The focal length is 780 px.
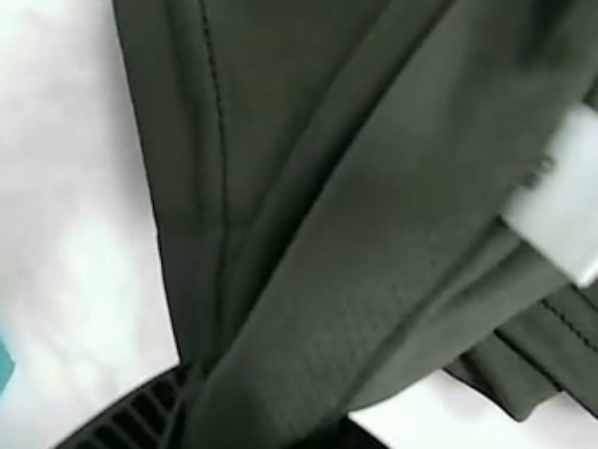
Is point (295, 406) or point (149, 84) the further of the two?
point (149, 84)

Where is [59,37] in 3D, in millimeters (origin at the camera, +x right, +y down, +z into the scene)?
(-49, -38, 163)

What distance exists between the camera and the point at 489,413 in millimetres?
197

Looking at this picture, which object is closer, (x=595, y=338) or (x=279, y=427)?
(x=279, y=427)

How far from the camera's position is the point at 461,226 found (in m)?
0.11

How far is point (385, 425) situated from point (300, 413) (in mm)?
94

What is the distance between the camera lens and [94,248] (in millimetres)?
179

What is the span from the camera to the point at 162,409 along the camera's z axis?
116mm

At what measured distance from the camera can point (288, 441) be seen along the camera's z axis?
10.9 centimetres

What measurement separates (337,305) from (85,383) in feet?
0.34

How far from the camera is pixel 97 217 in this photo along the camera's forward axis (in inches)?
6.94

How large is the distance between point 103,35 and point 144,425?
3.42 inches

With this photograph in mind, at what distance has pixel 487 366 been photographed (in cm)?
17.2

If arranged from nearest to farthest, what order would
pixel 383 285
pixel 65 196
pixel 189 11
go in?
pixel 383 285 < pixel 189 11 < pixel 65 196

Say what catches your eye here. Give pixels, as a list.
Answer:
- cloth [411,149]
- white label [593,193]

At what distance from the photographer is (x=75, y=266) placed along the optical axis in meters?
0.18

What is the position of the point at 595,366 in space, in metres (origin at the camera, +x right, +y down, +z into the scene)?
(0.065, 0.031, 0.172)

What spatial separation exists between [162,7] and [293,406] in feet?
0.26
